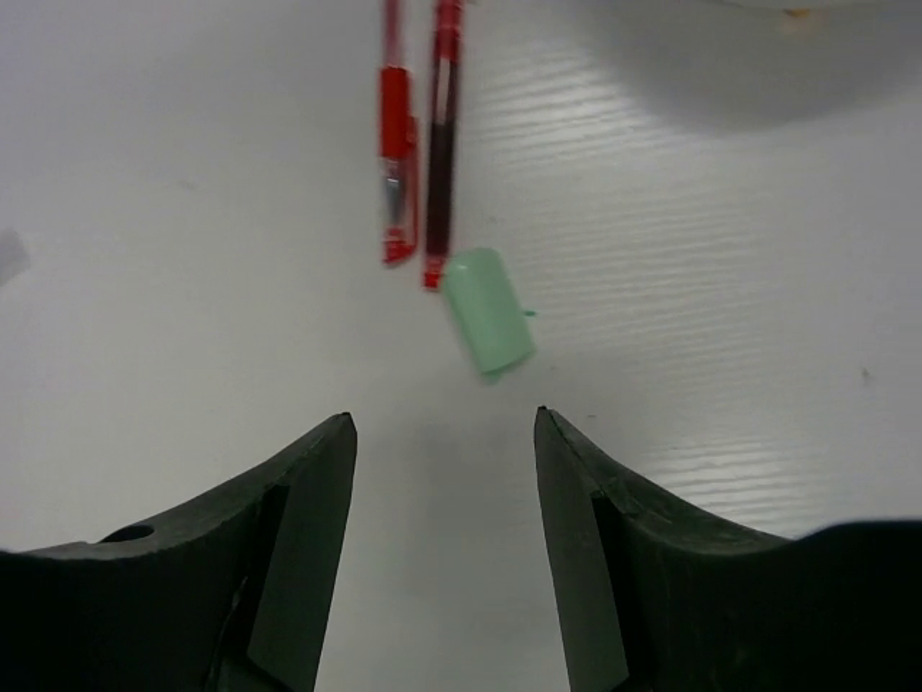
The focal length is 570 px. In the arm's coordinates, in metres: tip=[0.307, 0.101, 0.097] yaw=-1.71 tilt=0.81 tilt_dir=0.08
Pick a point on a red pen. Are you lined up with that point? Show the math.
Red pen: pixel (442, 166)
Going straight down, the gripper lands at: (489, 386)
Gap right in the picture ≈ -0.013 m
Gap up in the picture ≈ 0.078 m
Picture right, in the arm's axes = (cos(yaw), sin(yaw)) = (cos(-1.71), sin(-1.71)) = (-0.139, -0.990)
Picture up, in the arm's axes = (-sin(yaw), cos(yaw)) = (0.990, -0.139)
Move = gap right × picture right + gap up × picture up = -0.013 × (-0.139, -0.990) + 0.078 × (0.990, -0.139) = (0.079, 0.002) m
New position = tip + move = (0.307, 0.101) + (0.079, 0.002) = (0.386, 0.103) m
Distance to move = √(0.079² + 0.002²) = 0.079 m
Lined up (within 0.02 m)? 0.079 ≥ 0.02, so no
